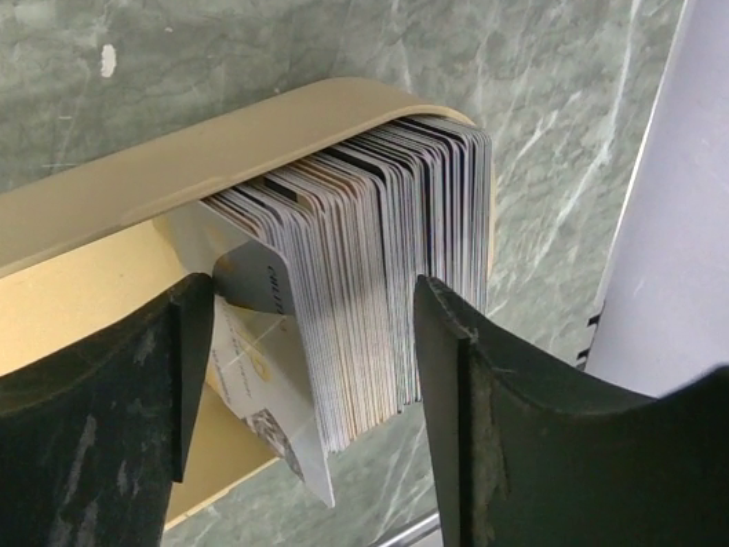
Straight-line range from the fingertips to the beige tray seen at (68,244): 58 mm.
